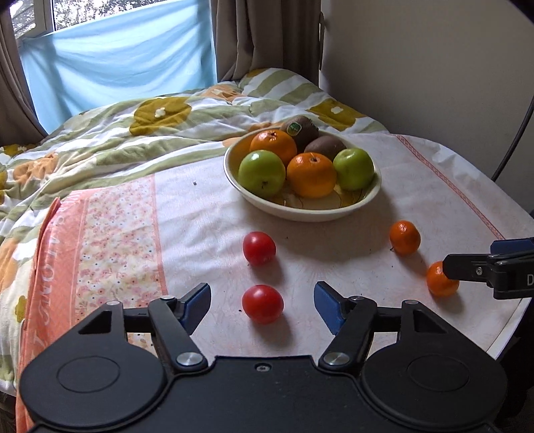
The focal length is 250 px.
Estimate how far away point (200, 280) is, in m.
0.224
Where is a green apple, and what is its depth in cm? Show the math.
Location: (262, 172)
Edge pixels: (241, 162), (283, 183)
Size in the image = √((283 − 241)² + (183 − 162)²) = 47 px
True size ≈ 5.1 cm
Depth = focal length × true size / size in the image = 250 × 5.1 / 47 = 27.1 cm
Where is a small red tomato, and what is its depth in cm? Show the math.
Location: (262, 301)
Edge pixels: (249, 288), (276, 319)
Size in the image = √((276 − 249)² + (319 − 288)²) = 41 px
True size ≈ 3.3 cm
Depth = focal length × true size / size in the image = 250 × 3.3 / 41 = 20.1 cm
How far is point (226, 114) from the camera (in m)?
0.782
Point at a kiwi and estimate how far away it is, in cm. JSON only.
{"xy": [301, 128], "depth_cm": 32.2}
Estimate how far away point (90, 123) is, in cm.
85.3
